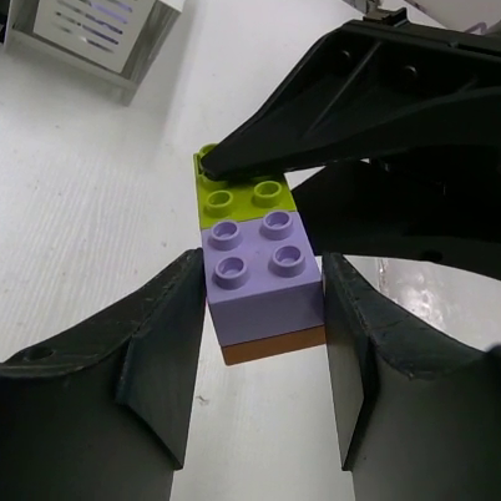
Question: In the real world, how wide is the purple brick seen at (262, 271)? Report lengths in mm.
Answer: 31 mm.

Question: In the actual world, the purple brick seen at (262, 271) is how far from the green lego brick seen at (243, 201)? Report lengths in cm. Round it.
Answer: 3 cm.

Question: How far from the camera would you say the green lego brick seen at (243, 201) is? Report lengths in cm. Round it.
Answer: 16 cm.

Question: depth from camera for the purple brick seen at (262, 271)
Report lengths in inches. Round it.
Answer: 5 in.

